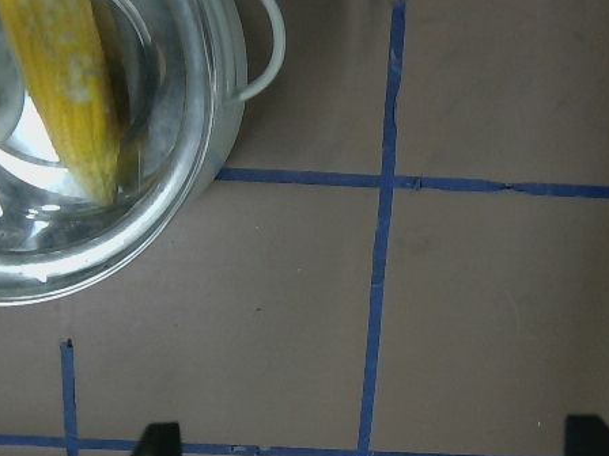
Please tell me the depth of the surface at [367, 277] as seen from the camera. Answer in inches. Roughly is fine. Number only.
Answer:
19
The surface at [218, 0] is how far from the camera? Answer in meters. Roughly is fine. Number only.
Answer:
0.33
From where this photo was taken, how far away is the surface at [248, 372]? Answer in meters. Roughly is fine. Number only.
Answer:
0.52
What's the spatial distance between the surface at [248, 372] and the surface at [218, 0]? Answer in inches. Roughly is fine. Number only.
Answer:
12
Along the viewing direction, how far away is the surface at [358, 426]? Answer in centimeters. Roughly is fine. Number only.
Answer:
53
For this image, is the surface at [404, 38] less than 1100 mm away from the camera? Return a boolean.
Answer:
True
